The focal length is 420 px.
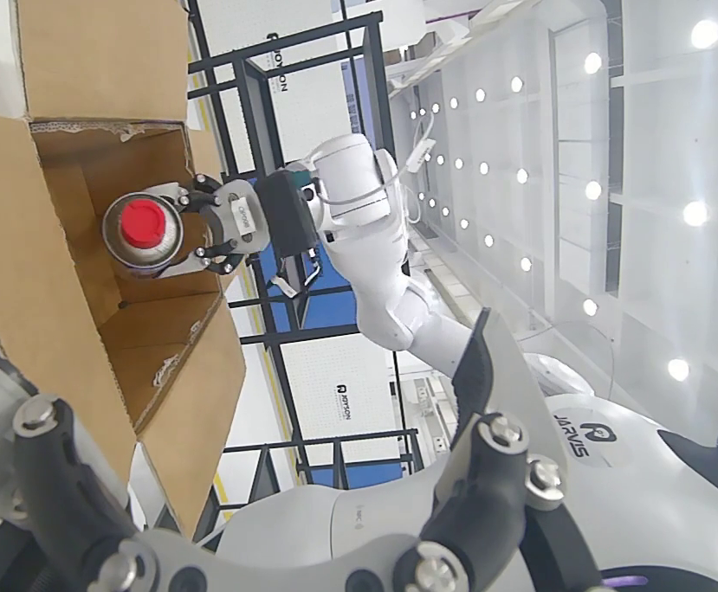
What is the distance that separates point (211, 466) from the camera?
0.40m

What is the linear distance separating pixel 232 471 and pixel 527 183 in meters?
5.04

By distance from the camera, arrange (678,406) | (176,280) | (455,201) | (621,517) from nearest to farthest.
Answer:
(621,517) < (176,280) < (678,406) < (455,201)

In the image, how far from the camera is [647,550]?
396 mm

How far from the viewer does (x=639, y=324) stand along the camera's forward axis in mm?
4846

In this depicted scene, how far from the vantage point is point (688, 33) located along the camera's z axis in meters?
4.02

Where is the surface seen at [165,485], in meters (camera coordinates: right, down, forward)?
(-0.152, 0.153, 0.306)

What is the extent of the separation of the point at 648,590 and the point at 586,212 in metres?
5.39

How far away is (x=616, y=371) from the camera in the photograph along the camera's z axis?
5.04 metres

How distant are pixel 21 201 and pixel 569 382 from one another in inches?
28.22

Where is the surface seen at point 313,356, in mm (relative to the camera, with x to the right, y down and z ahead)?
(-398, 535, 3688)

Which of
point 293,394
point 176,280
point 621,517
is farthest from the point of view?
point 293,394

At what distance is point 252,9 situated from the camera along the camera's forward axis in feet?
9.24

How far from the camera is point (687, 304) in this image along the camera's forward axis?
4.71 m

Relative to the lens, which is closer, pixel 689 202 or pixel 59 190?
pixel 59 190

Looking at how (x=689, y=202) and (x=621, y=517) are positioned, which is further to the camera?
(x=689, y=202)

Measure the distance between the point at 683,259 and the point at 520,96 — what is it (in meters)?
2.58

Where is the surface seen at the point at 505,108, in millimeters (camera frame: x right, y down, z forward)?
(1883, -2432, 5736)

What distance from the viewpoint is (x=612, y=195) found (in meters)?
4.86

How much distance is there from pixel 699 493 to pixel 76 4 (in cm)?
66.7

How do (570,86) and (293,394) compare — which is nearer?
(293,394)

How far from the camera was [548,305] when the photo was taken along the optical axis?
5.71 metres

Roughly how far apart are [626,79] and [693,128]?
86.7cm
